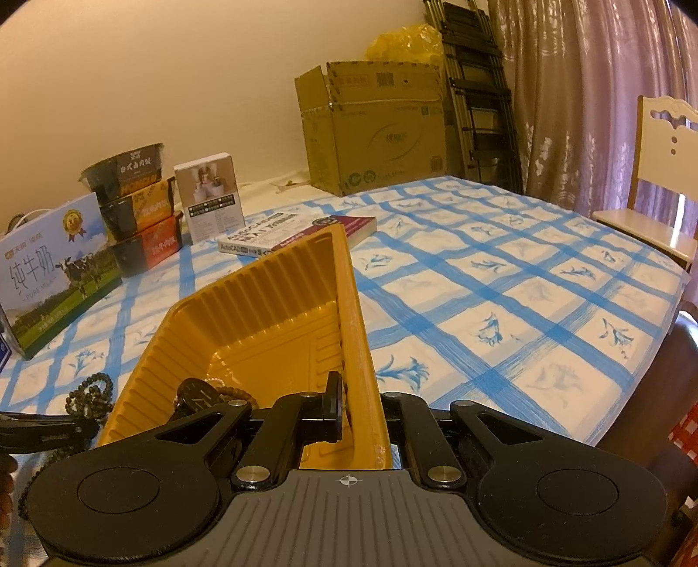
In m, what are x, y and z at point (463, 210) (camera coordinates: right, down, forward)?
(0.263, -0.206, 0.690)

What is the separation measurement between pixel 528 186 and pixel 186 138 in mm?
1740

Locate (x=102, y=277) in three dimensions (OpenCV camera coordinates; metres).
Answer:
(-0.484, -0.048, 0.510)

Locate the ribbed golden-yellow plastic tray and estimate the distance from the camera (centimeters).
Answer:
(261,305), 30.6 centimeters

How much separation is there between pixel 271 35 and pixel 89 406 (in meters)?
1.422

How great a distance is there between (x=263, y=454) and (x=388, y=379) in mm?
227

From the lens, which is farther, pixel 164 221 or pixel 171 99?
pixel 171 99

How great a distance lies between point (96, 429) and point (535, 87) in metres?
2.037

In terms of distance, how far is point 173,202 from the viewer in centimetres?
64.5

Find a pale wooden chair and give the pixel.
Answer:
(663,174)

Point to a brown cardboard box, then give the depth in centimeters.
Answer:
[374, 130], 85.1 centimeters

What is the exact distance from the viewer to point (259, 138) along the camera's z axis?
1180 mm

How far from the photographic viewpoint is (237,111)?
1090 millimetres

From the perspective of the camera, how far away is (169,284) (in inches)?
20.08

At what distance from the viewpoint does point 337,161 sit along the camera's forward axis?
861mm

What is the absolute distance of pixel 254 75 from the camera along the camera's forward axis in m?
1.052

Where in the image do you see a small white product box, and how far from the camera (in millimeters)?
(214, 201), 670 millimeters

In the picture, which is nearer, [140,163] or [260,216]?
[140,163]

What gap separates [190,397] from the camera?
0.670 feet

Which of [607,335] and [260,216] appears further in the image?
[260,216]

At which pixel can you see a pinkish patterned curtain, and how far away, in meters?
(588, 87), 0.934 meters

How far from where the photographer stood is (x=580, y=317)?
1.034 feet
